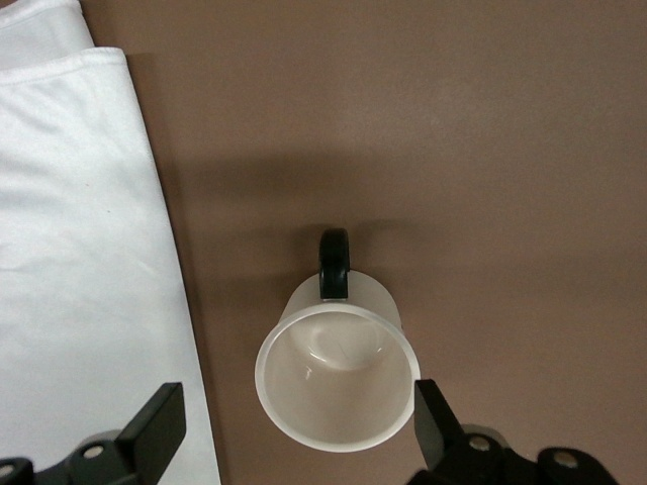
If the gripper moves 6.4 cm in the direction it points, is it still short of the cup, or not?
yes
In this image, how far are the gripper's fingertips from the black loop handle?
It measures 9.2 cm.
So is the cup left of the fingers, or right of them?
Right, judging by the image.
